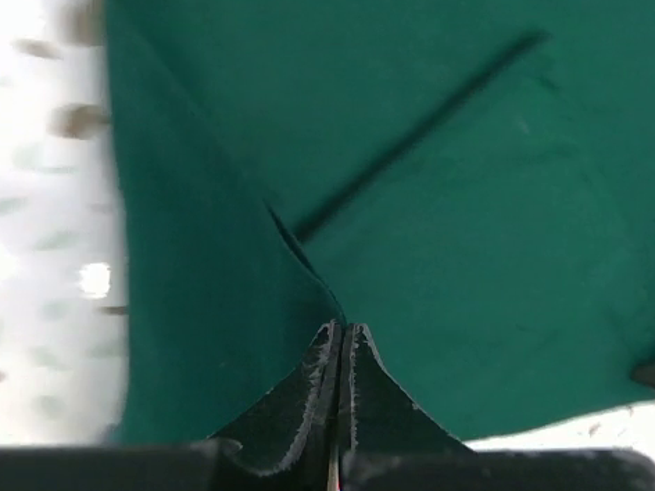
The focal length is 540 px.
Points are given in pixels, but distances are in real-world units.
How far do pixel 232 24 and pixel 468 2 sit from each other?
0.466ft

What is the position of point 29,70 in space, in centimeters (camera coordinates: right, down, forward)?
(-12.9, -7.6, 24.5)

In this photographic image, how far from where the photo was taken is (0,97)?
244 millimetres

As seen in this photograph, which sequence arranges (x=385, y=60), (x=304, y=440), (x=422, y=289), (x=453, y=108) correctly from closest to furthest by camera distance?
(x=304, y=440) → (x=385, y=60) → (x=453, y=108) → (x=422, y=289)

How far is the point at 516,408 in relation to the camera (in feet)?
1.42

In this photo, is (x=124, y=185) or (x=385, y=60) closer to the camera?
(x=124, y=185)

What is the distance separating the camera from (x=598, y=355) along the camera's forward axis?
0.46m

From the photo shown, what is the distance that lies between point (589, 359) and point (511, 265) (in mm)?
145

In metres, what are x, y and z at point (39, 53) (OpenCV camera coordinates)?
(-0.125, -0.084, 0.244)

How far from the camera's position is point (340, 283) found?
0.34 m

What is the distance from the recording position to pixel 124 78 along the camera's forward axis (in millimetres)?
256

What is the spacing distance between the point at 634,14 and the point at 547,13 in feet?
0.28

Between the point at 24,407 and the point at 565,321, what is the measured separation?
0.38 meters

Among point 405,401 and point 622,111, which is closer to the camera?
point 405,401

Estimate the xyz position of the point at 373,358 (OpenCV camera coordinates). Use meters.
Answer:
(0.010, 0.024, 0.113)

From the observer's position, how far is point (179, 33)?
0.26 metres

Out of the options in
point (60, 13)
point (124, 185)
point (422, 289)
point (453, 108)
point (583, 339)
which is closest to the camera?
point (60, 13)

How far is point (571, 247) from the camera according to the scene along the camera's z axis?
0.41 metres

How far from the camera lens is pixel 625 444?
20.58 inches

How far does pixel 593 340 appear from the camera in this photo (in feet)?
1.47

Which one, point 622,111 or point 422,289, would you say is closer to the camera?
point 422,289

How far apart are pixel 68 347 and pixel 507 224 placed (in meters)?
0.28

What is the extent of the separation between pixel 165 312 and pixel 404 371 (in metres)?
0.17
